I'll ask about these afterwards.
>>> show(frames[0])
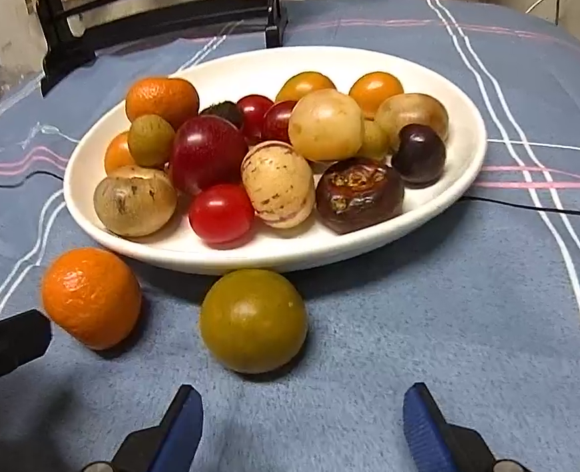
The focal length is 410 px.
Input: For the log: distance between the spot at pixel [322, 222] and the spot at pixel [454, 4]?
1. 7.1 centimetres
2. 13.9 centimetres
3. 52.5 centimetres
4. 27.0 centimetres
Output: 3
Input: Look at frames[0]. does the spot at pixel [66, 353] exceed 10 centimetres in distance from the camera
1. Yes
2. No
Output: 1
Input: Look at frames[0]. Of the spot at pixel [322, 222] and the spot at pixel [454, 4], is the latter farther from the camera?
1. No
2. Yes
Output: 2
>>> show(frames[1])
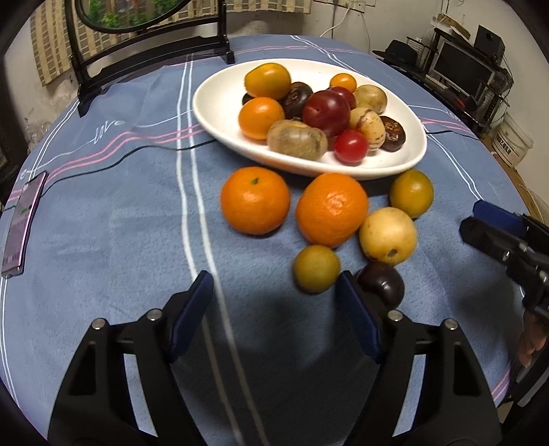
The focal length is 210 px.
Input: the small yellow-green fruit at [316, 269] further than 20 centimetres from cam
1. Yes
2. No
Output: 2
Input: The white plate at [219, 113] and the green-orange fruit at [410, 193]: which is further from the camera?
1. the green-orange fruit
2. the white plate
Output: 2
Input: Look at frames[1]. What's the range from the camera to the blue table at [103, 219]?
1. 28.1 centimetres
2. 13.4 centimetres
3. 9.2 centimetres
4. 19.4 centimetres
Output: 2
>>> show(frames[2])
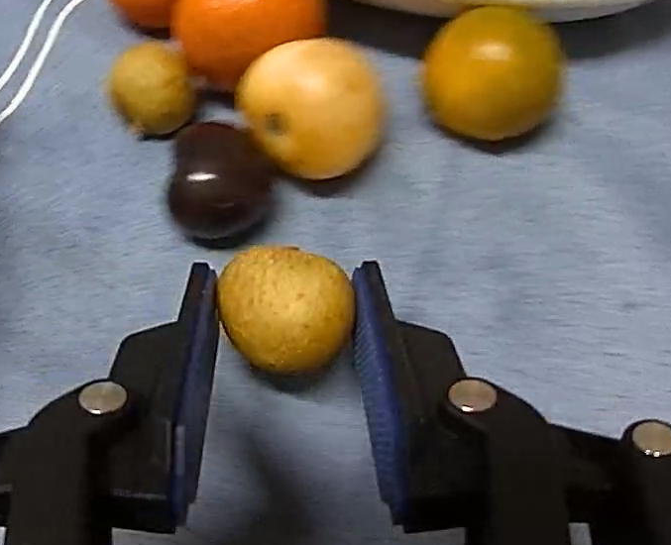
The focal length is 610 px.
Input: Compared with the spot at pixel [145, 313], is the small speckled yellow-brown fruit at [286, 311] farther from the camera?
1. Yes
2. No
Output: 2
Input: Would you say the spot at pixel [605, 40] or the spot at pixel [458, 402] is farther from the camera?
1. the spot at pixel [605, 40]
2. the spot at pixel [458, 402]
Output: 1
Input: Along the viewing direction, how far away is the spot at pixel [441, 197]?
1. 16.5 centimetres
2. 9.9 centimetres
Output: 1
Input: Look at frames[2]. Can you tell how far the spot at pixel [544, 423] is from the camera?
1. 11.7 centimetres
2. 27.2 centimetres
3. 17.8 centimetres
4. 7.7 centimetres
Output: 4
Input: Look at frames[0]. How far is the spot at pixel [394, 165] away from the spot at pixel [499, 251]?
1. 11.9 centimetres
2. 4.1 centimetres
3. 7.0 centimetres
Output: 3
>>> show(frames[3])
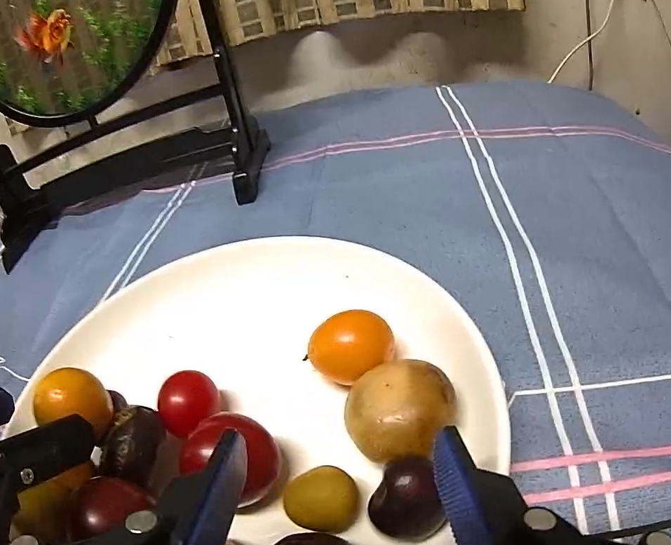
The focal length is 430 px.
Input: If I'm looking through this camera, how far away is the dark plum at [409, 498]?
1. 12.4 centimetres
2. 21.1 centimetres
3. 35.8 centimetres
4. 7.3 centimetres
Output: 1
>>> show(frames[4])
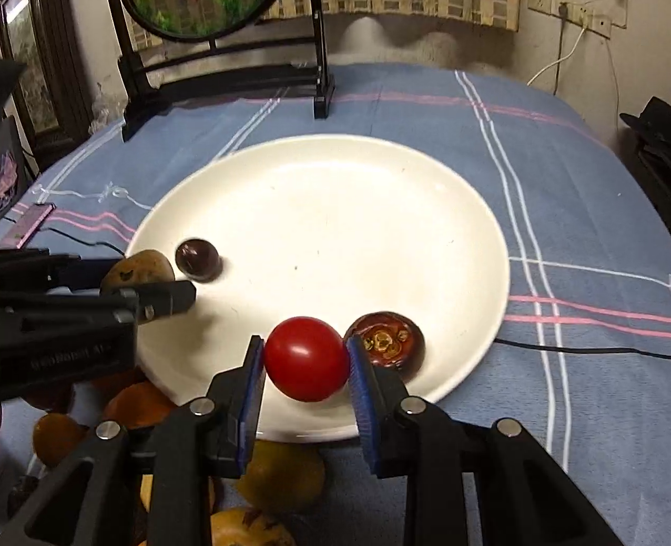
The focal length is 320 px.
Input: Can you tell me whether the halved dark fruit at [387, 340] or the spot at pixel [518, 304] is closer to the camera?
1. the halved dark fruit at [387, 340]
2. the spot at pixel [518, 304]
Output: 1
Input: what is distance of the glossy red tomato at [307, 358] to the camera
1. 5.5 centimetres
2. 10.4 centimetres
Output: 2
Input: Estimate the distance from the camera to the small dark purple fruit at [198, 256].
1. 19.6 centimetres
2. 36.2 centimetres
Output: 1
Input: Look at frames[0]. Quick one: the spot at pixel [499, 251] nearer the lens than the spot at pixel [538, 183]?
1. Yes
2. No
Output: 1
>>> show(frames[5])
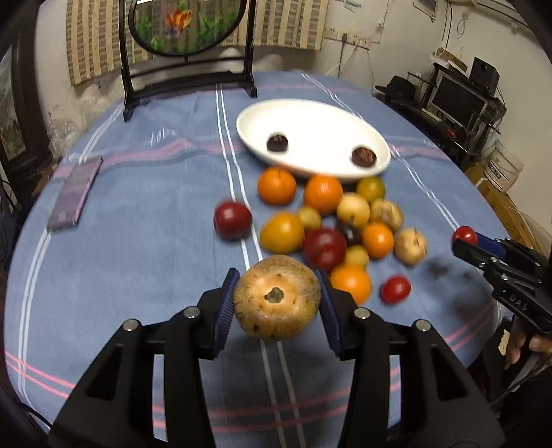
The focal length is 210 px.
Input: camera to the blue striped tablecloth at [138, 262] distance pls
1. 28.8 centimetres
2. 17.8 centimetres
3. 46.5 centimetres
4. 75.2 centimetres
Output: 2
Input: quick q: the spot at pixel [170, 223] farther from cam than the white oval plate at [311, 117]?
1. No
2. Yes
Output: 1
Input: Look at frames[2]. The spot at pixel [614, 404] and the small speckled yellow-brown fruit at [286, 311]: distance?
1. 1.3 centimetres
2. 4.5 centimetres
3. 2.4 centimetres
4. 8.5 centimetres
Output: 4
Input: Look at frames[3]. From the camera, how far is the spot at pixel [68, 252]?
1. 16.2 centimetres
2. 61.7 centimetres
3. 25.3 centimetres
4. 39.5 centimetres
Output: 4
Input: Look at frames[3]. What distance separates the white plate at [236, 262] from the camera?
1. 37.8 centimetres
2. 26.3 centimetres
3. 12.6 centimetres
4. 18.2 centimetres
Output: 2
